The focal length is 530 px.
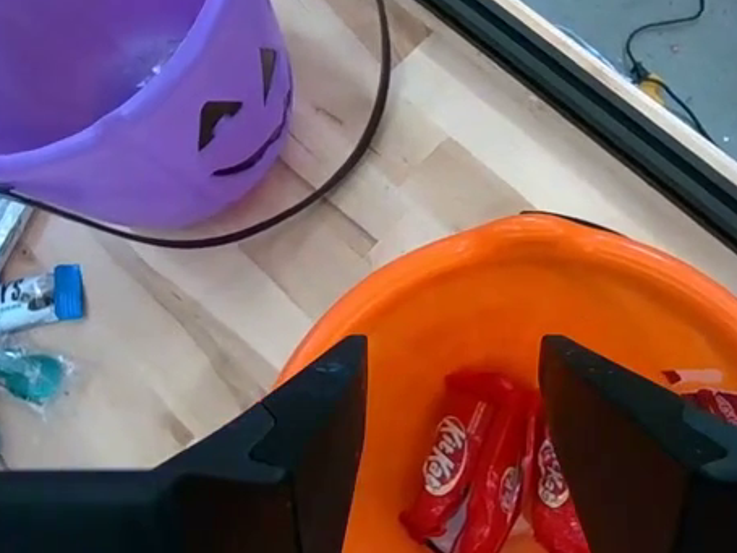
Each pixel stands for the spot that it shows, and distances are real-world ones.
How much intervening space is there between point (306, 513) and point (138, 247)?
0.292 metres

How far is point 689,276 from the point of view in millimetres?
144

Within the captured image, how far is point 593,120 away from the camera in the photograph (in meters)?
0.279

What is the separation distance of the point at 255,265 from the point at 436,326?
14.6 cm

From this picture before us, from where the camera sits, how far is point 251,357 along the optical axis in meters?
0.297

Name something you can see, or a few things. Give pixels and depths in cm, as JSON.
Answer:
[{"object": "orange bucket", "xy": [711, 359], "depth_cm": 15.5}]

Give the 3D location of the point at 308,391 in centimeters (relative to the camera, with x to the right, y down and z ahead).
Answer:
(-0.9, 1.7, 7.9)

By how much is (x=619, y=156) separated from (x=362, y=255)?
0.155m

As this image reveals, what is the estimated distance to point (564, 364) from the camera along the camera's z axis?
0.296ft

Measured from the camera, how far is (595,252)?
0.148m

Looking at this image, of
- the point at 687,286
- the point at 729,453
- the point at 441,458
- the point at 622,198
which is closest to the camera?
the point at 729,453

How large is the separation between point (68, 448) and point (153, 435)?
0.048 meters

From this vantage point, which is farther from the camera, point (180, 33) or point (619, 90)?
point (180, 33)

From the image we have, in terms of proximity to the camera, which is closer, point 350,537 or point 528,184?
point 350,537

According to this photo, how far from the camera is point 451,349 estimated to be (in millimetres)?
227

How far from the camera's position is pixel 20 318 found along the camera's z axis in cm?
31.3

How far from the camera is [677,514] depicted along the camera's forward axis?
60 millimetres

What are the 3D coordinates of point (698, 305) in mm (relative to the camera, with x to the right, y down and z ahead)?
(96, 8, 144)
